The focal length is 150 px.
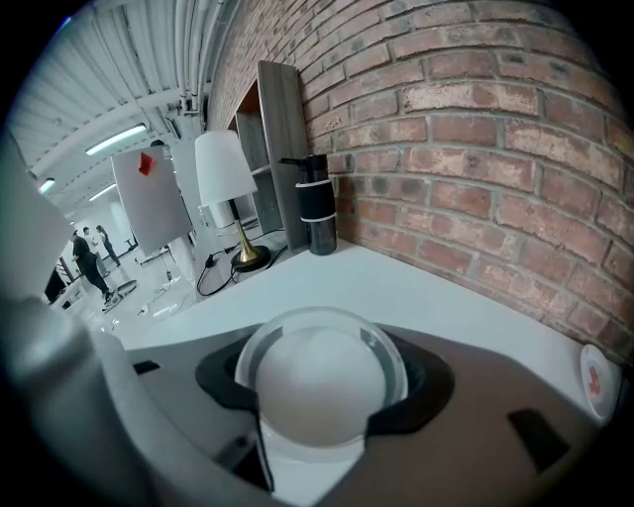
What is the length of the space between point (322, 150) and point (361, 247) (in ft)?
1.007

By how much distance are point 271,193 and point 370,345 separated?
2.241 feet

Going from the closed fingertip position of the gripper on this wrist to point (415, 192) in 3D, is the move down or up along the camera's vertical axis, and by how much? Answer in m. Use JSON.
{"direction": "up", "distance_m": 0.169}

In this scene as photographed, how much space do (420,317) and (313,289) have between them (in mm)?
202

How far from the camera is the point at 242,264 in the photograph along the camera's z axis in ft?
1.367

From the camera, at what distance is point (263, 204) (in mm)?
627

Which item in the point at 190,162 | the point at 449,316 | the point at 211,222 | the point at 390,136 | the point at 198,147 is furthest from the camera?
the point at 190,162

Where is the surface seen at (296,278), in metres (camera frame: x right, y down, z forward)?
(-0.053, 0.062, 0.337)

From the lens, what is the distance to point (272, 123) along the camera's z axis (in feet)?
1.067

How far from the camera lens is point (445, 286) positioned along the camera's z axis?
24.6 cm

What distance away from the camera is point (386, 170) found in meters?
0.280

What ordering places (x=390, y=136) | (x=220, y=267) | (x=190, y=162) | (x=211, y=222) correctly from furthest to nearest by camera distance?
(x=190, y=162), (x=211, y=222), (x=220, y=267), (x=390, y=136)

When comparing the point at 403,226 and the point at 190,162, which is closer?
the point at 403,226

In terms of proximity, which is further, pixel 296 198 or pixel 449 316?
pixel 296 198

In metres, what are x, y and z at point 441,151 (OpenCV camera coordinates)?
(0.206, -0.171, 0.183)

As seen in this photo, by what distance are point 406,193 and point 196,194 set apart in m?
1.617

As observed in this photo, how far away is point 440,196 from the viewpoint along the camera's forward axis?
21.9 cm

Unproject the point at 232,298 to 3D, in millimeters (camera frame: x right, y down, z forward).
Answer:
(-193, 103, 296)

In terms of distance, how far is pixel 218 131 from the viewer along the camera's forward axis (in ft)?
0.829

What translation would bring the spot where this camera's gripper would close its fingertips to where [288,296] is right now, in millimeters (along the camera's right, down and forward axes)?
(-55, 37, 183)

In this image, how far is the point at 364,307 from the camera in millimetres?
245

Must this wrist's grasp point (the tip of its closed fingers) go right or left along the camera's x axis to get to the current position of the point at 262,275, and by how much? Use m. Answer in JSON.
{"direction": "left", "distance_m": 0.138}

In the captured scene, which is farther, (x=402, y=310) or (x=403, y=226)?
(x=403, y=226)

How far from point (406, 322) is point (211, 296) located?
1.439 ft

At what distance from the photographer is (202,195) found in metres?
0.308

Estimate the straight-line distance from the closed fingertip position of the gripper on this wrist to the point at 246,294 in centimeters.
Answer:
25.6
